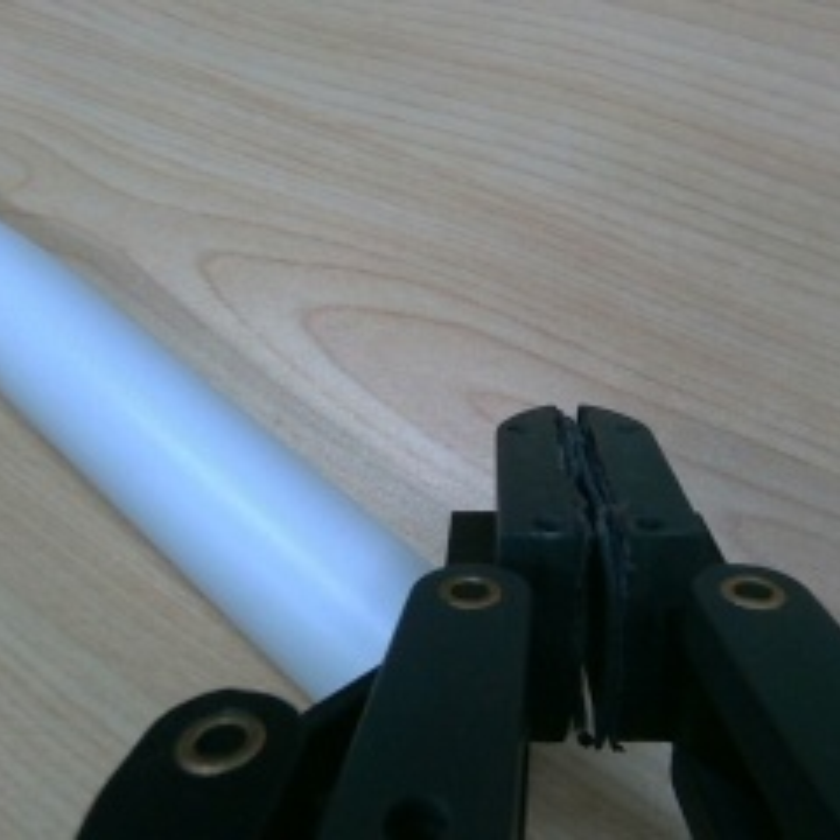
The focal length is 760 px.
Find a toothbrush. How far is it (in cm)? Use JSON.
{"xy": [306, 572], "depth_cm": 9.6}
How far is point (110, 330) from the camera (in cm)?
14.5
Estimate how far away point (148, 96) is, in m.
0.183
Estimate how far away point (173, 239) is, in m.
0.163
